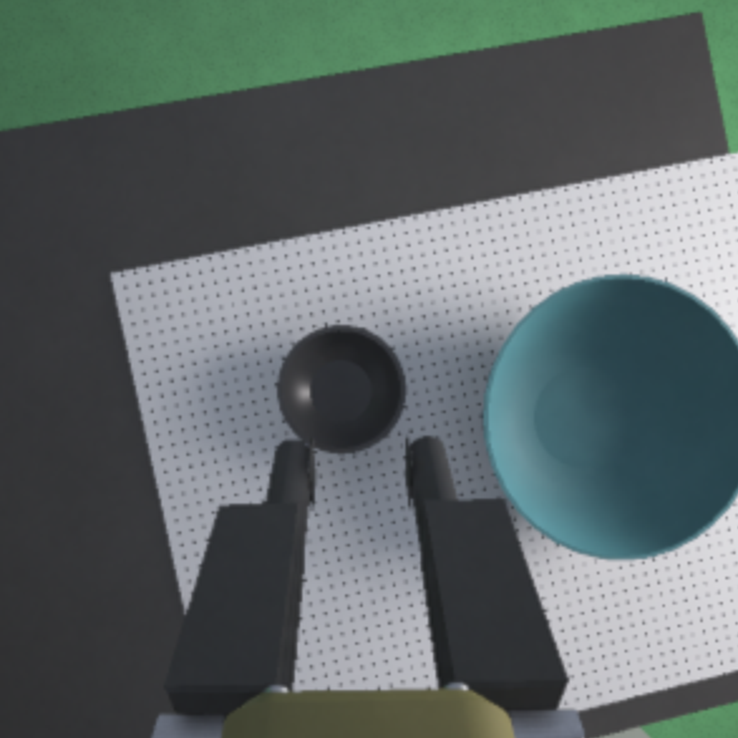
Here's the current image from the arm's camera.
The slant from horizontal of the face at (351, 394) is 0 degrees.
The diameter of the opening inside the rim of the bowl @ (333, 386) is 3.2 inches.
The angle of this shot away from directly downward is 8 degrees.
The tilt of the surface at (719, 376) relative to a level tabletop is 63 degrees.
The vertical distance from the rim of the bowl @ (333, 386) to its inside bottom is 1.0 inches.
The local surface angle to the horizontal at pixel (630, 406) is 5 degrees.
